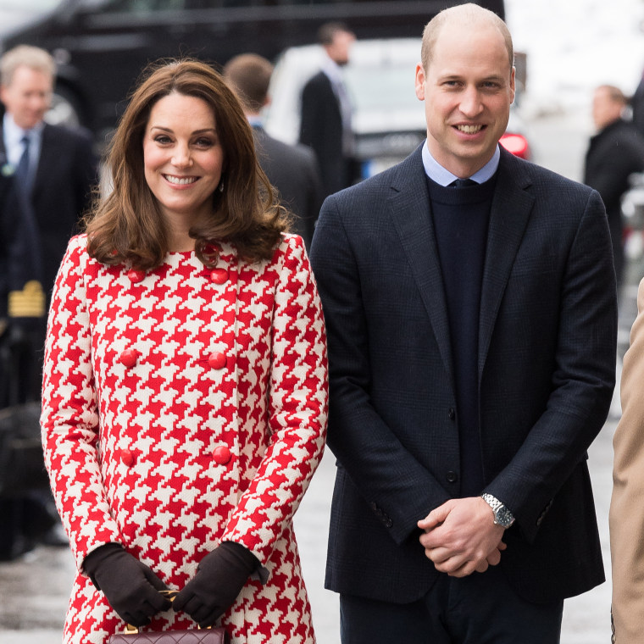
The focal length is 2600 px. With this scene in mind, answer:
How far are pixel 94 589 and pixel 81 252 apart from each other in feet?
2.62

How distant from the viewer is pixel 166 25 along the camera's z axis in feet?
118

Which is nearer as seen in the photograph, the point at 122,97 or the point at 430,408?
the point at 430,408

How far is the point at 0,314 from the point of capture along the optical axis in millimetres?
13234

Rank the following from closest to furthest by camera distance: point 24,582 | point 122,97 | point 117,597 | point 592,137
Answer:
point 117,597 < point 24,582 < point 592,137 < point 122,97

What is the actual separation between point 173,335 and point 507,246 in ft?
2.92

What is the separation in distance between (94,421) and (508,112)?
1.31 metres

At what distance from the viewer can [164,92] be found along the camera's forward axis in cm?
611

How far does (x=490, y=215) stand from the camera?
6379 millimetres

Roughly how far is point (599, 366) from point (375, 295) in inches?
22.7

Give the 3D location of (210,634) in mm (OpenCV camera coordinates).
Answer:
(-240, 673, 5605)

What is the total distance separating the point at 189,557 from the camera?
19.1ft

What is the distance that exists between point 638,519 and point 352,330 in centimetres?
102

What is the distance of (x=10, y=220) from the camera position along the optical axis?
13094mm

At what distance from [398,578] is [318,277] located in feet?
2.52

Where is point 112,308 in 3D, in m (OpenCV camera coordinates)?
(-0.48, -0.03, 5.96)

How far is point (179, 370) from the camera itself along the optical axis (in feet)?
19.3

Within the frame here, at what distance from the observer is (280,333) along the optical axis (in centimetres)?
599

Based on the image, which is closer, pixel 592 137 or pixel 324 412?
pixel 324 412

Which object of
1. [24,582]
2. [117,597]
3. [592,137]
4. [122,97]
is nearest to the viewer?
[117,597]

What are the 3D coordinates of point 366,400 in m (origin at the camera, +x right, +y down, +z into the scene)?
(0.11, 0.19, 6.30)

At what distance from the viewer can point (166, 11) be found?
36156mm
